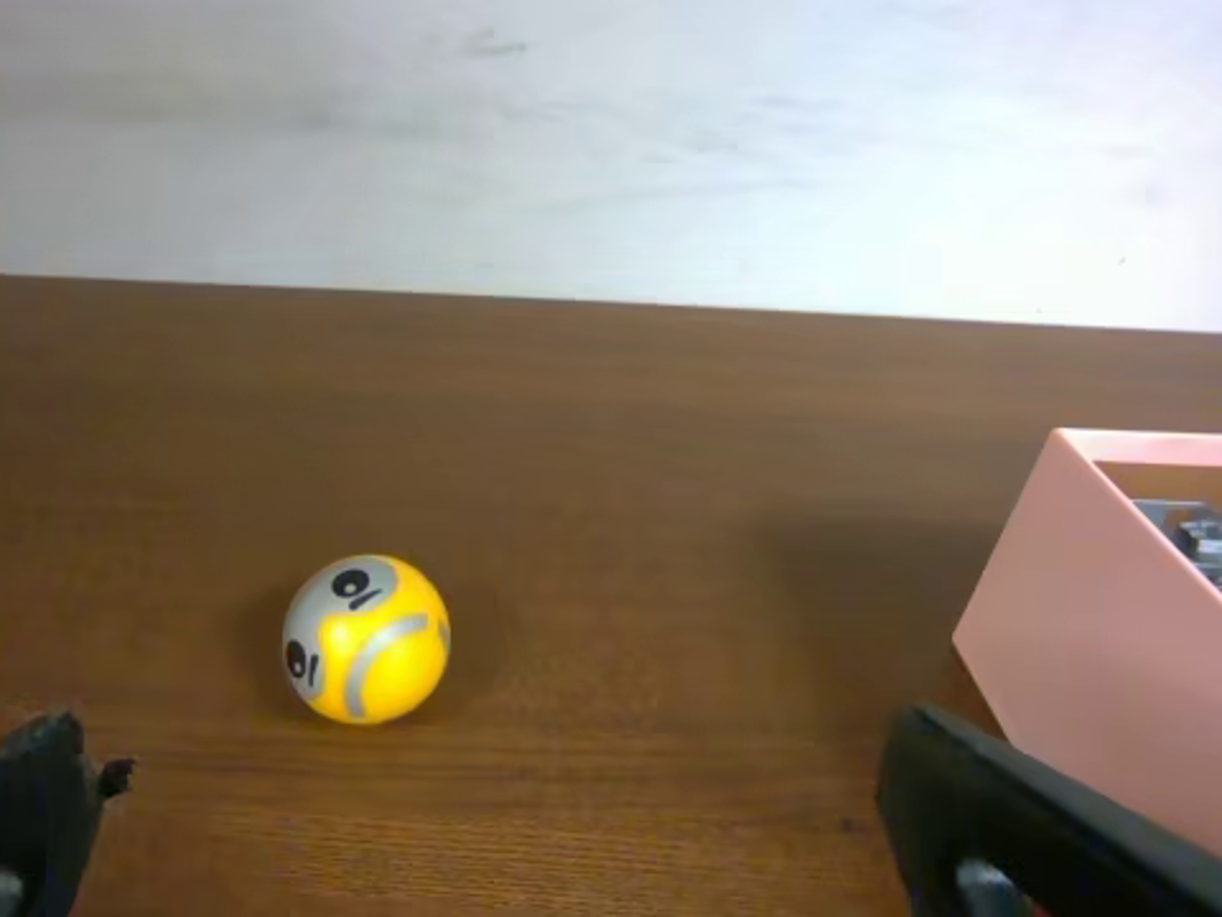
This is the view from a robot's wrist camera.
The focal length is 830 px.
teleop here, will the yellow ball fit between the pads at 2.7 centimetres open? Yes or no? Answer: no
So how far away from us is the box in this picture (cm)? Answer: The camera's distance to the box comes out to 23.8 centimetres.
How far does the yellow ball lie from the point of view of this shot (cm)? Answer: The z-distance from the camera to the yellow ball is 27.4 centimetres.
